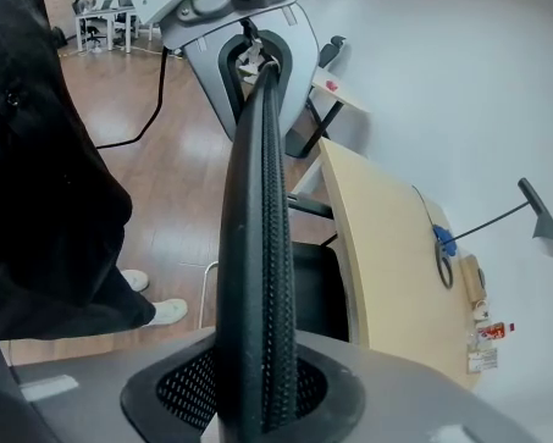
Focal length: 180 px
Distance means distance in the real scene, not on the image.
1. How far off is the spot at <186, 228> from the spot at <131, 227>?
337 mm.
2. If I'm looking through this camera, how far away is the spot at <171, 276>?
873 mm.
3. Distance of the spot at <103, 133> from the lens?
1060 mm.
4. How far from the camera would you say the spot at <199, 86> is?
1963 mm.
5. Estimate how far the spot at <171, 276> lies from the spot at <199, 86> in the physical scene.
2368 mm.
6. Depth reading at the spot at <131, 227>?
880 mm.
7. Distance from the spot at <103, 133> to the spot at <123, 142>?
289 mm.
